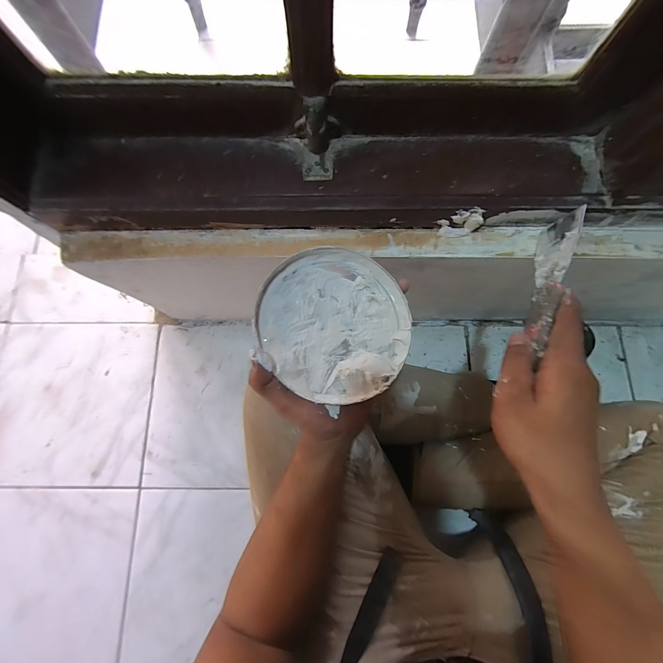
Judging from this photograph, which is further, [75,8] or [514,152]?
[75,8]

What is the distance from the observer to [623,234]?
35.7cm

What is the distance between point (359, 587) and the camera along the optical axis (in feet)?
1.234

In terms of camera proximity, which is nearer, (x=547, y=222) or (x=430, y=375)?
(x=547, y=222)

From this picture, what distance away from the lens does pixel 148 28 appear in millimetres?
758

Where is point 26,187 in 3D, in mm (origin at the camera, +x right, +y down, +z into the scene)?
(-316, -149, 326)

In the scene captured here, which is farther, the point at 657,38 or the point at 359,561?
the point at 359,561

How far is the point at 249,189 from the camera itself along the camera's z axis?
1.073ft

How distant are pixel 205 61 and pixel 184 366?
81.5 cm

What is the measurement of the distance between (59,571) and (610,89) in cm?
101.4

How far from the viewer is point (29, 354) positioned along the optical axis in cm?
63.9

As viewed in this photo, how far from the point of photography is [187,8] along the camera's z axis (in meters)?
0.826

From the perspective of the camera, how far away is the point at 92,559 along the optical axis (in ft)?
1.809

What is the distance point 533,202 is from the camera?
32.9 centimetres

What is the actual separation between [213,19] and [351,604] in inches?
53.15

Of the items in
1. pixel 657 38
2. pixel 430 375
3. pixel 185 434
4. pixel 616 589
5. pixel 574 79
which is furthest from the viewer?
pixel 185 434

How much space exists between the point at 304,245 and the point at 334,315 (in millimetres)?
97

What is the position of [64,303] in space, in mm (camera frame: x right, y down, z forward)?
(-564, -60, 664)

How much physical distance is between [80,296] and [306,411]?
2.164 feet

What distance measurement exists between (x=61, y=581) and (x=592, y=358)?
3.496 ft

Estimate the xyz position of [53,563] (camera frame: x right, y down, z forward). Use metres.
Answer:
(-0.496, 0.414, 0.562)

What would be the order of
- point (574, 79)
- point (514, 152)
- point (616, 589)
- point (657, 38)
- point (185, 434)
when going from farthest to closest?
point (185, 434) → point (514, 152) → point (574, 79) → point (657, 38) → point (616, 589)

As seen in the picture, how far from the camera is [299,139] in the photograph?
33.6 centimetres
